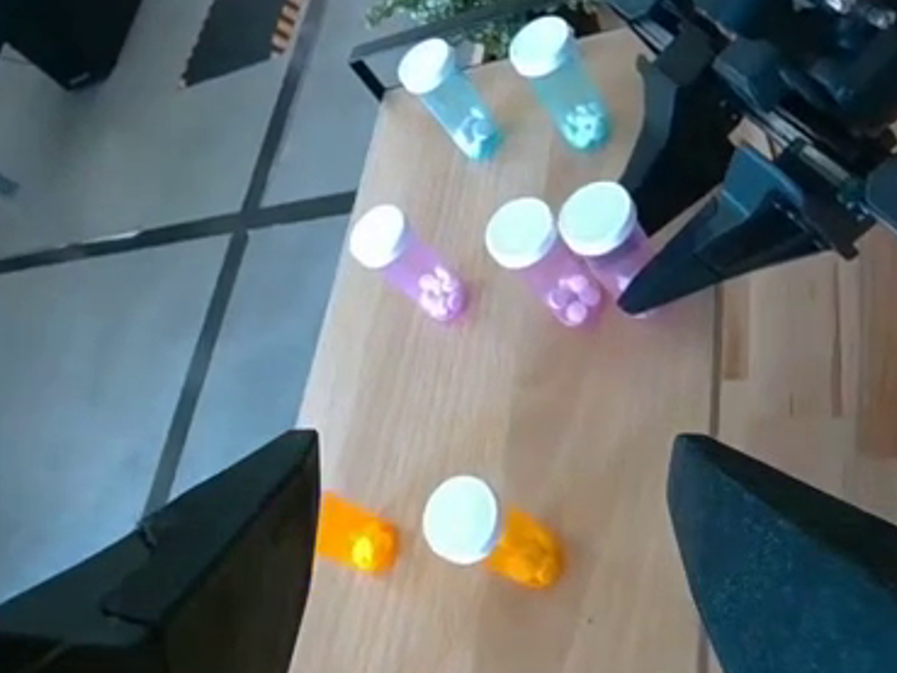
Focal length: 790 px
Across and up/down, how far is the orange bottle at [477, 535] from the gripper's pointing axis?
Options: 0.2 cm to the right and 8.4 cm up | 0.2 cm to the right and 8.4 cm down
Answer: 0.2 cm to the right and 8.4 cm down
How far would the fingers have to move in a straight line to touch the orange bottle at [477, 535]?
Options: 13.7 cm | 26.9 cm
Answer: 13.7 cm
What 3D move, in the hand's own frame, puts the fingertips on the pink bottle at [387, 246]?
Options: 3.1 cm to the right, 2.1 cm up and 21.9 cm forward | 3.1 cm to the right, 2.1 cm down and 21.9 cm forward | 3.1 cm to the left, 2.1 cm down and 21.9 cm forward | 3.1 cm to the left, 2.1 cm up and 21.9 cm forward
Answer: 3.1 cm to the left, 2.1 cm down and 21.9 cm forward
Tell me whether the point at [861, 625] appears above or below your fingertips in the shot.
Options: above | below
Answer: below
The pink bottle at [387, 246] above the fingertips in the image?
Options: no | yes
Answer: yes
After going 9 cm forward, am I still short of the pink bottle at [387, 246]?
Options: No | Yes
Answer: Yes
